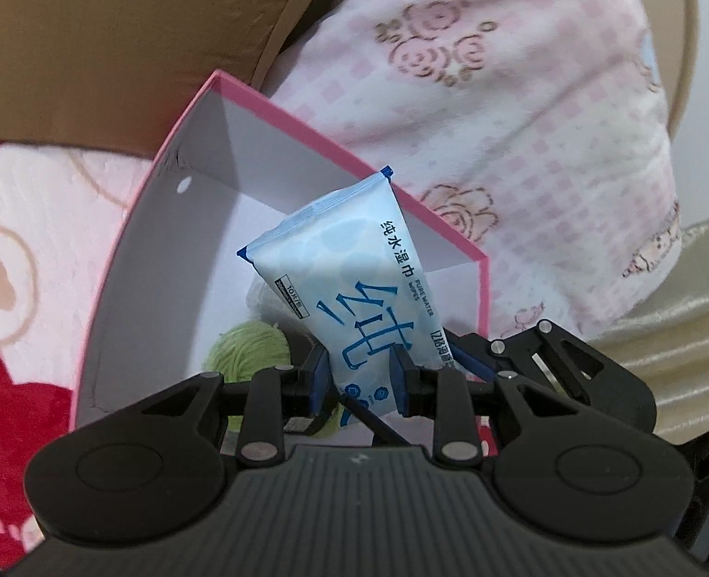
Camera distance of the yarn ball at x=248, y=352?
About 7.4 in
Estimate, in the real 3D scene, the distance from the yarn ball at x=248, y=352 to the open box at x=459, y=246.
About 8.1 in
Is the wet wipes pack at x=353, y=283 at less than 2.4 in from the camera? (Y/N)
N
how far away is the open box at x=459, y=246 from the camera in this shot
About 11.8 in
